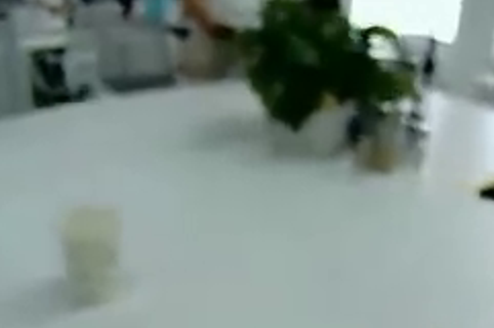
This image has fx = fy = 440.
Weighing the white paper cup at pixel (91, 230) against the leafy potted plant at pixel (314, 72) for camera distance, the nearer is the white paper cup.
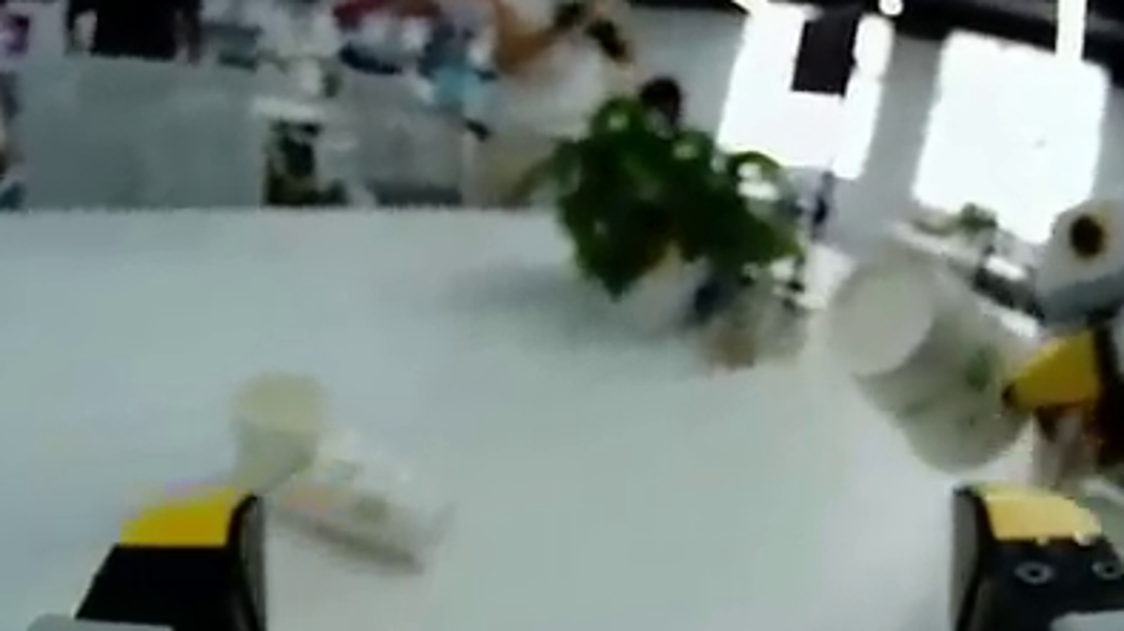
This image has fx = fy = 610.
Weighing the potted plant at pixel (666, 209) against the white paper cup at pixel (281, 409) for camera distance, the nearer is the white paper cup.
